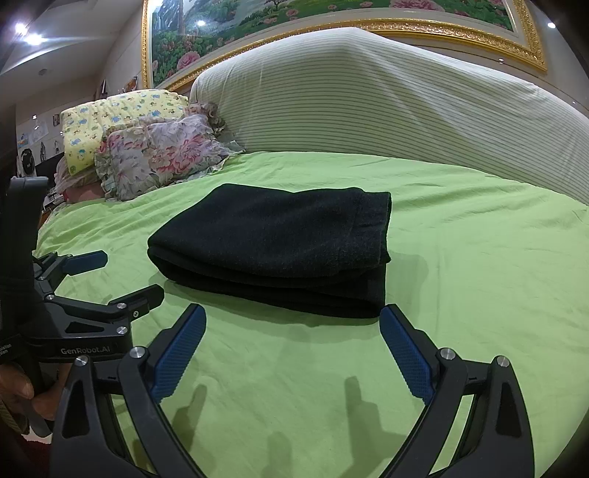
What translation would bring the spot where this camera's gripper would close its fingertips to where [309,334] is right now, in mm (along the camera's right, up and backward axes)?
(13, -33, -37)

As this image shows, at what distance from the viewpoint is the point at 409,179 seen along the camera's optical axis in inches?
13.87

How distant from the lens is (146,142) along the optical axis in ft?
1.66

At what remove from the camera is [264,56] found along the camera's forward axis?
449mm

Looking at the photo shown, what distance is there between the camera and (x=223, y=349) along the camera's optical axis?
15.8 centimetres

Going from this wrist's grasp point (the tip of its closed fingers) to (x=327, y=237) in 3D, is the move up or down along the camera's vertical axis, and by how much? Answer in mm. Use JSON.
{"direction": "up", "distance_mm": 42}

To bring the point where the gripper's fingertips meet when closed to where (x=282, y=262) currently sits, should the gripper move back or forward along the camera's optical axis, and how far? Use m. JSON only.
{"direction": "forward", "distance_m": 0.038}

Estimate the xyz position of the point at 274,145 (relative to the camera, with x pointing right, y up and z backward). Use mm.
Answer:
(-47, 264, -562)

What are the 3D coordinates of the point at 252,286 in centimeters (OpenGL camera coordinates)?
(-3.4, -3.7, -19.4)

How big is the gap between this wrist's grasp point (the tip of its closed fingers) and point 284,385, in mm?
59

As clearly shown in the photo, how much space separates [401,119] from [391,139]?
0.05 meters

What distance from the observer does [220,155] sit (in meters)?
0.60

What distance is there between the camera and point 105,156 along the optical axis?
17.54 inches

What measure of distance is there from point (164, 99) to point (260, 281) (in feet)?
2.67

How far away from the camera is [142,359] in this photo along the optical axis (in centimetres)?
6.3

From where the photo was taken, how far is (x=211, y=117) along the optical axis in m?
0.61

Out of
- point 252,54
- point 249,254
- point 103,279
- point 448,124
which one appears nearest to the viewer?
point 249,254

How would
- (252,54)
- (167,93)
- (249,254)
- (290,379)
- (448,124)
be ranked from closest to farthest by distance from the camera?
1. (290,379)
2. (249,254)
3. (448,124)
4. (252,54)
5. (167,93)

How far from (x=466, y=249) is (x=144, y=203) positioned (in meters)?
0.63

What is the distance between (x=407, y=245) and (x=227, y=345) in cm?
20.8

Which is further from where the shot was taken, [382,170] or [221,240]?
[382,170]

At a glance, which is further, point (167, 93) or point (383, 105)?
point (167, 93)

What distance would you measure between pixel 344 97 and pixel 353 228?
389 mm

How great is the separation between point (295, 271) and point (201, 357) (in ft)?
0.33

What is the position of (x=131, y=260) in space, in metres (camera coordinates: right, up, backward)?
(-0.235, -0.023, -0.273)

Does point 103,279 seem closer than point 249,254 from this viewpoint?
No

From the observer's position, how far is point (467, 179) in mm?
321
